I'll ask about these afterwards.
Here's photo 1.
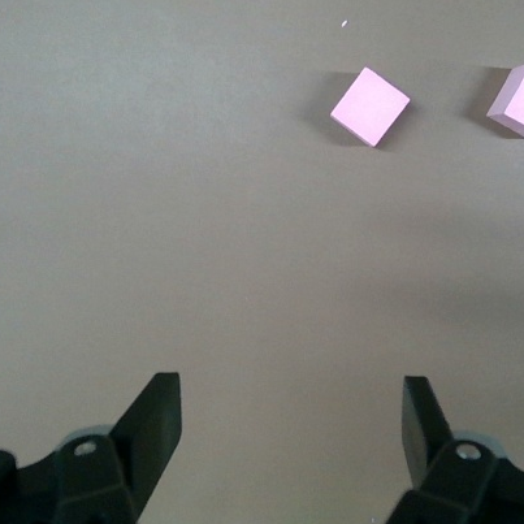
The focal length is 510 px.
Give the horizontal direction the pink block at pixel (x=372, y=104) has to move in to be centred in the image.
left
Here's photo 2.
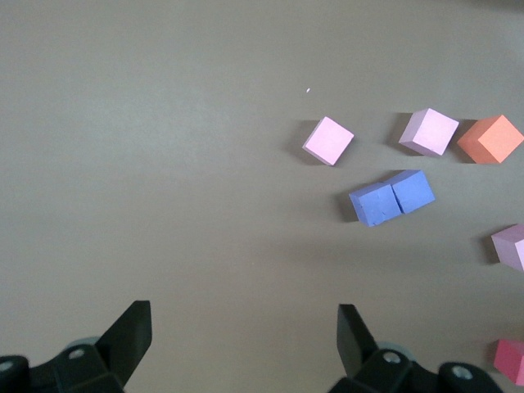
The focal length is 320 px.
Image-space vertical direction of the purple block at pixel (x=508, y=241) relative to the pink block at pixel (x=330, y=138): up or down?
down
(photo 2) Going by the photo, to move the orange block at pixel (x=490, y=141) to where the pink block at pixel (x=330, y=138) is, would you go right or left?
left
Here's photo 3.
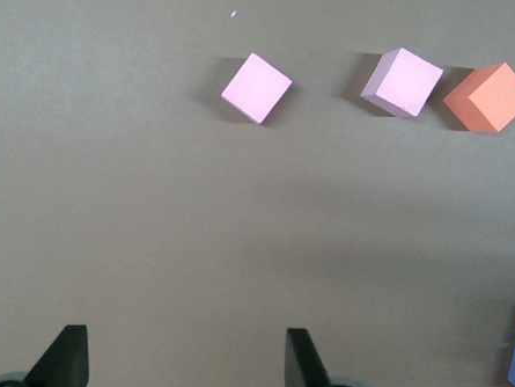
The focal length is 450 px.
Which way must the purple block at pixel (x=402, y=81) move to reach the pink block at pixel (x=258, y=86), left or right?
left
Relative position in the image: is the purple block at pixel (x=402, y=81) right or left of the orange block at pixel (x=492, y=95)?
left
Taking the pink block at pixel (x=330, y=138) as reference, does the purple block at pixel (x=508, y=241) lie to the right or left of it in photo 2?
right
